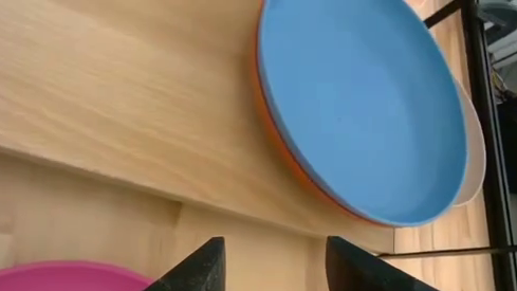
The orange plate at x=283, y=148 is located 108mm from the end effector's fingertips.
